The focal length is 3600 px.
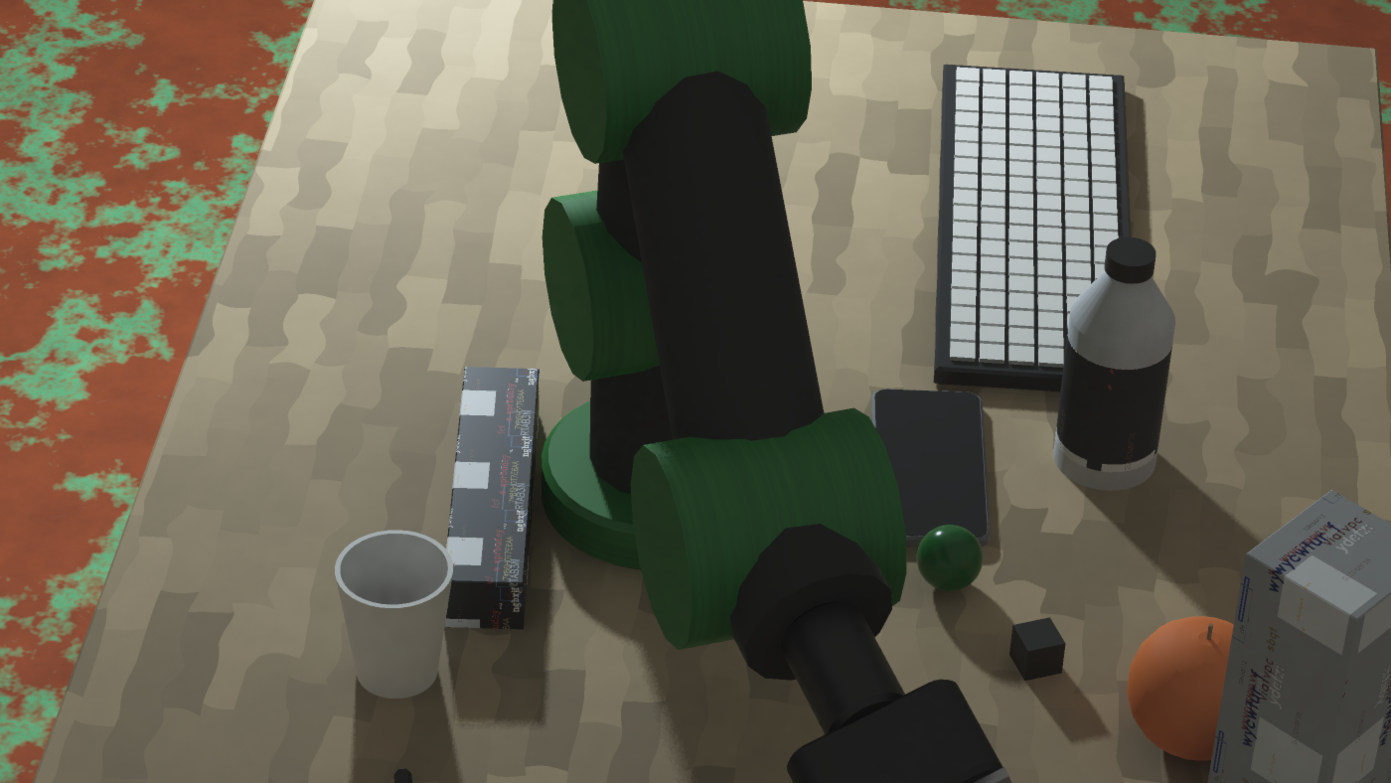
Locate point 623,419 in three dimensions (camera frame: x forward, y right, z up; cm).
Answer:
(213.4, -4.3, -1.7)

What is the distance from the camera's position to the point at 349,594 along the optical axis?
6.639ft

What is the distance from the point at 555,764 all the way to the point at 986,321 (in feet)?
1.58

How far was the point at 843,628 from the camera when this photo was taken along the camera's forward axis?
1.83 meters

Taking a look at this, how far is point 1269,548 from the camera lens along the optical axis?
6.213 feet

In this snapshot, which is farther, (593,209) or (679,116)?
(593,209)

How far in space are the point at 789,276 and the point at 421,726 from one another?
35.2cm

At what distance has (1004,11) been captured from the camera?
12.504 feet

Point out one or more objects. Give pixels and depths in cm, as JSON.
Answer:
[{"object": "phone", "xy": [936, 458], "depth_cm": 224.5}, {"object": "cup", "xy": [394, 609], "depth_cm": 201.7}]

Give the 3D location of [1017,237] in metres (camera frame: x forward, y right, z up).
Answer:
(2.416, 0.217, 0.103)

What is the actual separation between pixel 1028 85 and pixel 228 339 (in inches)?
24.27

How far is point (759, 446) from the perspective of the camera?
1.87m

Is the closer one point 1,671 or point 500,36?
point 500,36

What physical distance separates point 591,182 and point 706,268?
1.925ft

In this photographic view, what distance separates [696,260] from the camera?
1909 mm

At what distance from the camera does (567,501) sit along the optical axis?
7.099ft

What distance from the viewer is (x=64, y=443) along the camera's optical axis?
126.16 inches

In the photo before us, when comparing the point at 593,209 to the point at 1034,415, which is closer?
the point at 593,209
